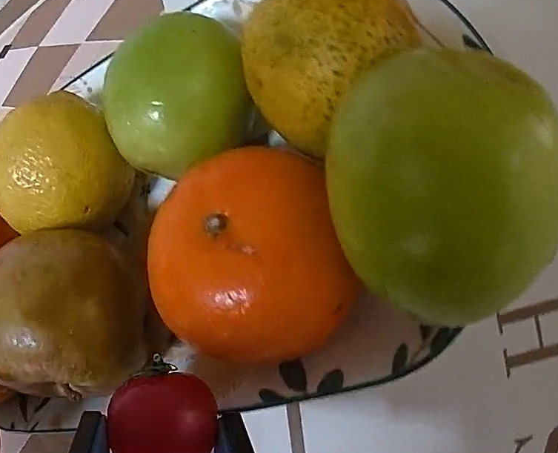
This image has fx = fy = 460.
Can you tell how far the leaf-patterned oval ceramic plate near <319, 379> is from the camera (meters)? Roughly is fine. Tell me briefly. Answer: Depth: 0.12m.
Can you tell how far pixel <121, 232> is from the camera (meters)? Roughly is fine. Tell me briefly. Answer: Depth: 0.19m.
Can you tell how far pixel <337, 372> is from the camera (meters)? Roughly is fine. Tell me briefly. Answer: Depth: 0.12m.
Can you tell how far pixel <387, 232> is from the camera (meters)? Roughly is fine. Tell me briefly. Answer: Depth: 0.08m.
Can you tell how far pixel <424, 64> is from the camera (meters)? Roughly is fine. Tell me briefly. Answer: Depth: 0.08m.
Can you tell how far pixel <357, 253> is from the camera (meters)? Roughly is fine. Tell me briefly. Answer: Depth: 0.09m.
